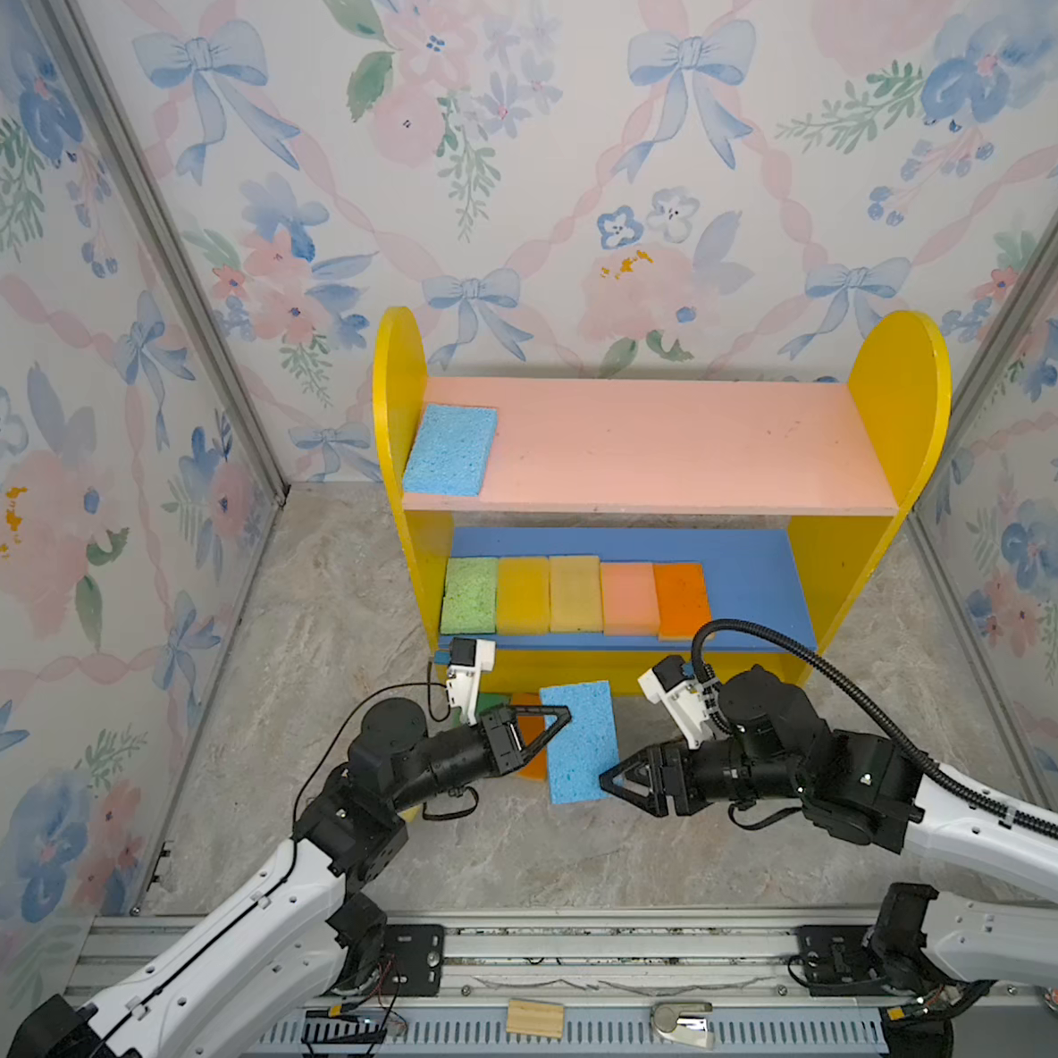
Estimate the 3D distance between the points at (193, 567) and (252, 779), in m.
0.338
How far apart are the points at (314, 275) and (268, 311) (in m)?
0.094
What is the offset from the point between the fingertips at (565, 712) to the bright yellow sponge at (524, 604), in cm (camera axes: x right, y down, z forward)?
-5.2, -10.7, 14.9
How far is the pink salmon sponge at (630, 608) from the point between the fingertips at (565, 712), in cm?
18.9
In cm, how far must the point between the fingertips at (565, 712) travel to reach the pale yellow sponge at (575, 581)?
21.7
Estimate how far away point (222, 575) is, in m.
1.086
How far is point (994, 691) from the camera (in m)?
1.020
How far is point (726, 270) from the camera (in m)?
0.958
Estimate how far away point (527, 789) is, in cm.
88.4
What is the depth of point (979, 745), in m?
0.931
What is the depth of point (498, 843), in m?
0.839
